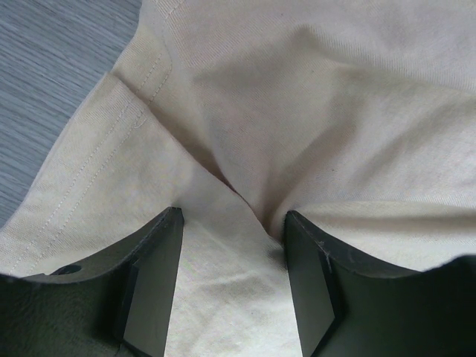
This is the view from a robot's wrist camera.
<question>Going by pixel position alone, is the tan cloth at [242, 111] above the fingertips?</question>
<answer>yes</answer>
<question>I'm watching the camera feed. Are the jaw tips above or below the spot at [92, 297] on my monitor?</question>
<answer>above</answer>
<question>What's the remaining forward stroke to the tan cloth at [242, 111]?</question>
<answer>2.7 centimeters</answer>
